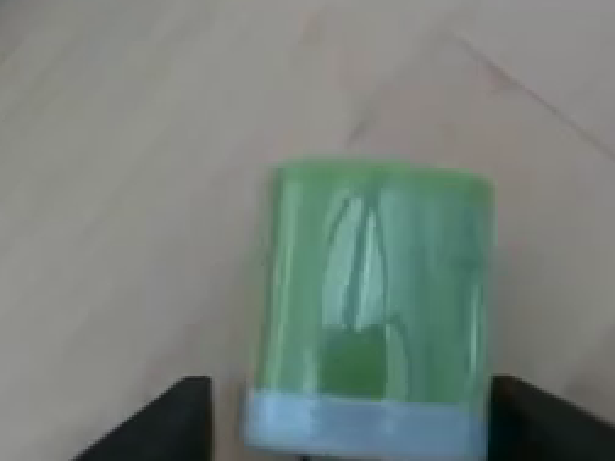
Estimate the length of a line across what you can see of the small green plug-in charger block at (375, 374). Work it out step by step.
Real size ≈ 2.8 cm
Edge pixels: (254, 361), (487, 387)
Size in the image = √((487 − 254)² + (387 − 361)²) = 234 px
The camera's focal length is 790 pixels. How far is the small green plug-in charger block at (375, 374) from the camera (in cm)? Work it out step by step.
Depth = focal length × real size / size in the image = 790 × 2.8 / 234 = 9.5 cm
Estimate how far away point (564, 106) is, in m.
0.119
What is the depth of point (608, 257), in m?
0.114
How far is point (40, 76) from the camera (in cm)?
13.0
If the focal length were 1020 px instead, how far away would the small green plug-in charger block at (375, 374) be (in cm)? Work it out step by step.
Depth = focal length × real size / size in the image = 1020 × 2.8 / 234 = 12.2 cm
